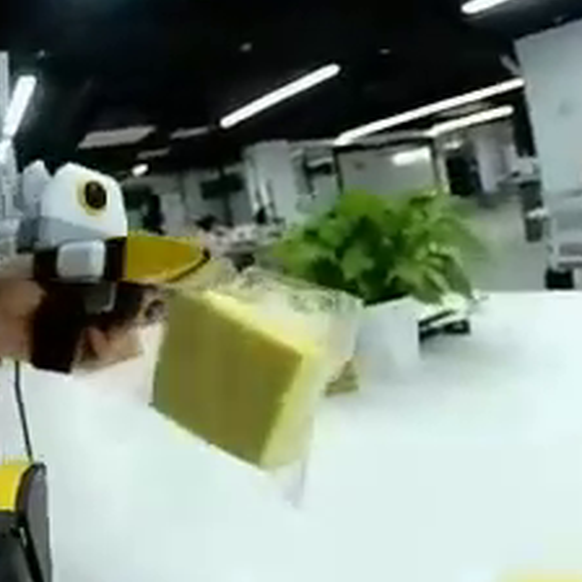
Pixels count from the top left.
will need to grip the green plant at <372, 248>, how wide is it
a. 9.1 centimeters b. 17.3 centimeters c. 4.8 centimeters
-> b.
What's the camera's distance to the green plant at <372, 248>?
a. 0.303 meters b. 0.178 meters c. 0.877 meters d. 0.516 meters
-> c.
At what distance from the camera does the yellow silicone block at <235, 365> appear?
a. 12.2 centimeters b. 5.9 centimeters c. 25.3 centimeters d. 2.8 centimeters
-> c.
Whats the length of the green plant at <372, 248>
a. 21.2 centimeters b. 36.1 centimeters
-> b.
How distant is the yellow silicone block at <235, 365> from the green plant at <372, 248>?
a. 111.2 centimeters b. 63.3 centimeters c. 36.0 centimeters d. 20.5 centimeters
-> b.
